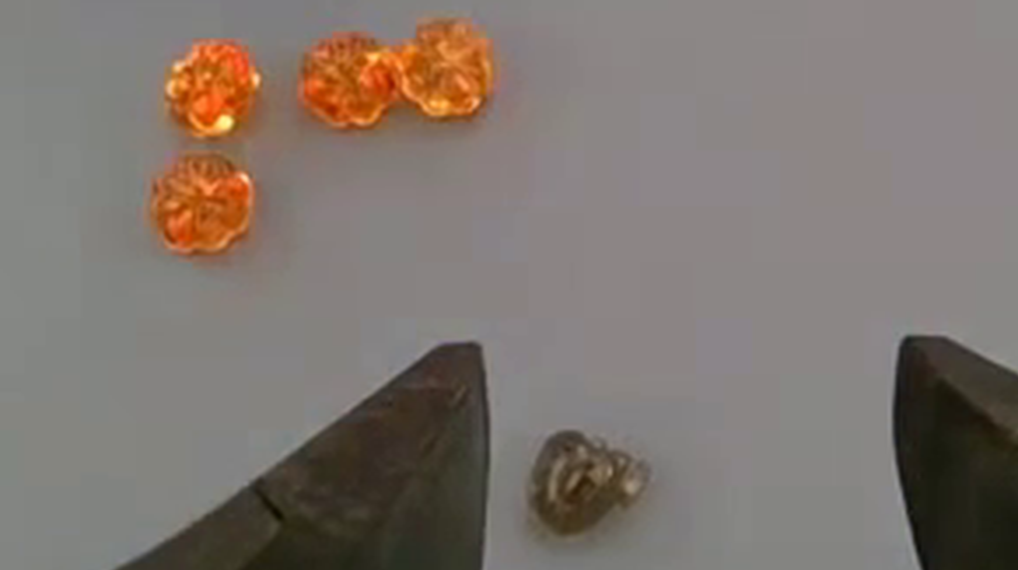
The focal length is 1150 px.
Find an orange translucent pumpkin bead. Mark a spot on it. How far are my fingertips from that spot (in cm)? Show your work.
Where the fingertips would meet: at (688, 418), depth ≈ 10.9 cm
Orange translucent pumpkin bead: at (201, 197), depth ≈ 25.5 cm
Ahead = object depth − fingertip depth = 25.5 − 10.9 = 14.6 cm
Right of the fingertips ≈ -9.4 cm
Down from the fingertips ≈ -2.4 cm
Straight-line distance = √(ahead² + right² + down²) = √(14.6² + (-9.4)² + (-2.4)²) = 17.5 cm
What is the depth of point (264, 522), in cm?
7.1
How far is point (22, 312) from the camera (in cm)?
25.1
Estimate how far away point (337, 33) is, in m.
0.28
